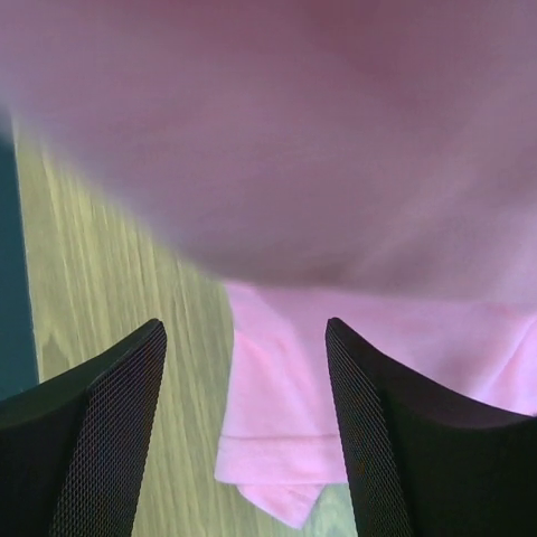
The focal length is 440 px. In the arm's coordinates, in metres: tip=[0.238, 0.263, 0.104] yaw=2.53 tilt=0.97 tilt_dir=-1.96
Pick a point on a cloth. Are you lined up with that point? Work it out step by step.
Cloth: pixel (519, 363)
Going straight down, the gripper lands at: (302, 317)
Offset right in the image ≈ 0.100 m
Offset up in the image ≈ -0.021 m
Image right, in the arm's axes = (cos(yaw), sin(yaw)) = (cos(2.53), sin(2.53)) = (-0.819, 0.574)
Image up, in the arm's axes = (-sin(yaw), cos(yaw)) = (-0.574, -0.819)
Move = offset right * image right + offset up * image up = 0.100 * (-0.819, 0.574) + (-0.021) * (-0.574, -0.819) = (-0.070, 0.075) m
Goal = tip + move = (0.238, 0.263) + (-0.070, 0.075) = (0.168, 0.338) m
Distance to move = sqrt((-0.070)^2 + 0.075^2) = 0.103 m
Lined up (within 0.02 m)? 0.103 >= 0.02, so no
